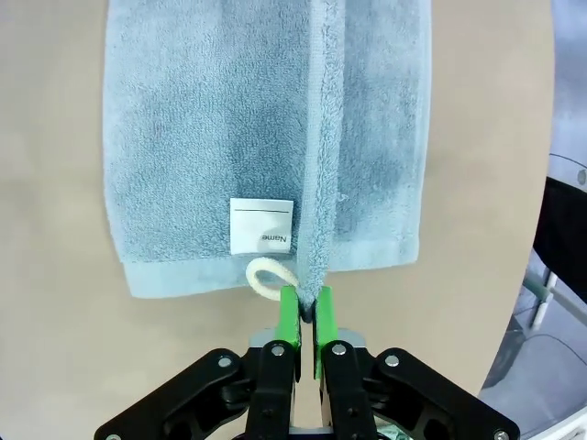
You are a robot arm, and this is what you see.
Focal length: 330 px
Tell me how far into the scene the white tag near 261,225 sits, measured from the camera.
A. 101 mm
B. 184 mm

B

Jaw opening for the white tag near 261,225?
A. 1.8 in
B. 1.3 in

B

